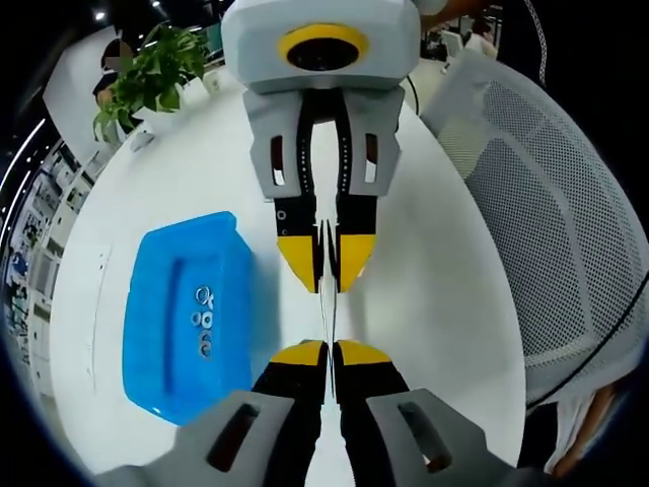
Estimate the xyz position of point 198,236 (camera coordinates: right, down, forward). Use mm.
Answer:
(-119, -7, 171)

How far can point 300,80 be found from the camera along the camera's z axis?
0.07 meters

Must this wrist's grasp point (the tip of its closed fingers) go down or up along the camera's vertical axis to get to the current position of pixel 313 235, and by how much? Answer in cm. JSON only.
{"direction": "up", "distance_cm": 6.4}

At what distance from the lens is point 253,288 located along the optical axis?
180 millimetres

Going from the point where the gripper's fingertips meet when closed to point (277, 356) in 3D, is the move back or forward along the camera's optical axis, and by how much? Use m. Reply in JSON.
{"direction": "back", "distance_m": 0.028}

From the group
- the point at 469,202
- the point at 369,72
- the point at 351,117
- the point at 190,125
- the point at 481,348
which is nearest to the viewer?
the point at 369,72

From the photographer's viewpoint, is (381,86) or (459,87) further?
(459,87)

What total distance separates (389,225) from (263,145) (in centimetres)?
13.7

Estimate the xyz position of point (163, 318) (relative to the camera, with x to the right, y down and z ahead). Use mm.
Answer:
(-170, 76, 164)

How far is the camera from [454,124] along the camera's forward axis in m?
0.25

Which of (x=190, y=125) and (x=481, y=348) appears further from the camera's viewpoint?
(x=190, y=125)

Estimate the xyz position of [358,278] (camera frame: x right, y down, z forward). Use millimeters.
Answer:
(25, 28, 175)

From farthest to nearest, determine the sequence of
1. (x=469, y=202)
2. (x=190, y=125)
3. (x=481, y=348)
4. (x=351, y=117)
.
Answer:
(x=190, y=125)
(x=469, y=202)
(x=481, y=348)
(x=351, y=117)

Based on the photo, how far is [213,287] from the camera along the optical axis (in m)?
0.18

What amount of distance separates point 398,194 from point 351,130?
132mm

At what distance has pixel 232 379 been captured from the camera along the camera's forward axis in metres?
0.12

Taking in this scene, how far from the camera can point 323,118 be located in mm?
121

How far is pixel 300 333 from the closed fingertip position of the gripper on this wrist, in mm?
50

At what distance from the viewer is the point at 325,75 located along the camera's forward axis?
6.9 cm

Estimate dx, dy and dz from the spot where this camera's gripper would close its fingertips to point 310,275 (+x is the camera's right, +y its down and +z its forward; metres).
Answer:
(-0.014, -0.040, 0.015)

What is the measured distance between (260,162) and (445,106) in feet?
1.04

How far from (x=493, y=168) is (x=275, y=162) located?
0.912 ft

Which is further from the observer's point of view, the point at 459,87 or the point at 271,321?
the point at 459,87

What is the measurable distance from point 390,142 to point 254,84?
0.07 metres

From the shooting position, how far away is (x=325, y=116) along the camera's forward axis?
0.389 ft

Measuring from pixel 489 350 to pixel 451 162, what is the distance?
22.5cm

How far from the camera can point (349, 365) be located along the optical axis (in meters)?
0.08
